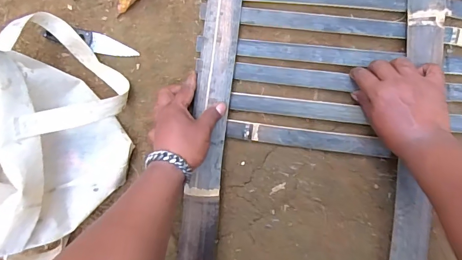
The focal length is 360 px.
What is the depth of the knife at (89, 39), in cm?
55.9
